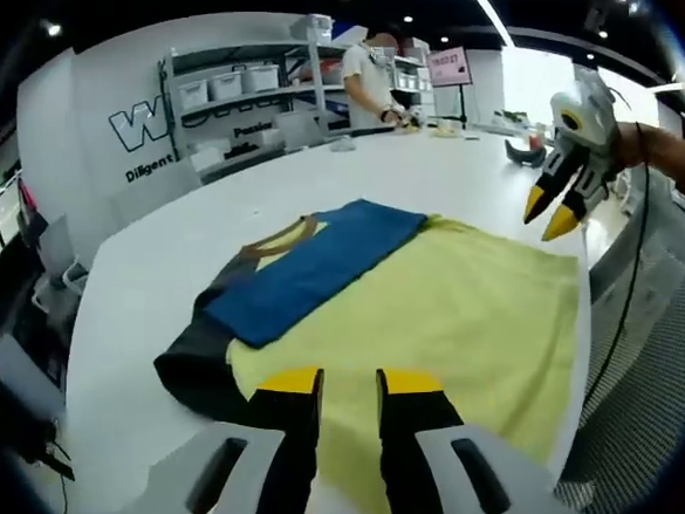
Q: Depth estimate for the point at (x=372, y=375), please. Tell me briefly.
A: Around 6.8 in.
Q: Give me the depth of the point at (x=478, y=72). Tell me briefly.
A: The point at (x=478, y=72) sits about 141.3 in away.
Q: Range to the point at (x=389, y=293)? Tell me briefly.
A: Around 9.9 in.
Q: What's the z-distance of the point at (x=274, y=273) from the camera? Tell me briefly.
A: Close to 11.5 in.
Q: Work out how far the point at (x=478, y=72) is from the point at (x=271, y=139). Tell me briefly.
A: I get 187.8 in.
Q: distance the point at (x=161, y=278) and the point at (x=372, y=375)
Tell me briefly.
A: I'd say 14.8 in.
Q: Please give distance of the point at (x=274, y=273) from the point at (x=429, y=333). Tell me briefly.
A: roughly 7.4 in
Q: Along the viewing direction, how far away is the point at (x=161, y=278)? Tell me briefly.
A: Around 13.4 in.
